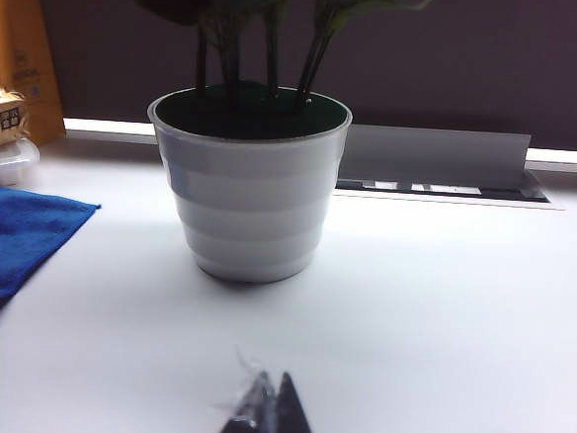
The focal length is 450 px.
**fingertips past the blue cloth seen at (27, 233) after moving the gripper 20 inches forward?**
Yes.

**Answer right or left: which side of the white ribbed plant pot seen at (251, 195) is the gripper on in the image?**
Right.

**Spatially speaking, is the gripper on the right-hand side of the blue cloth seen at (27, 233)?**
Yes.

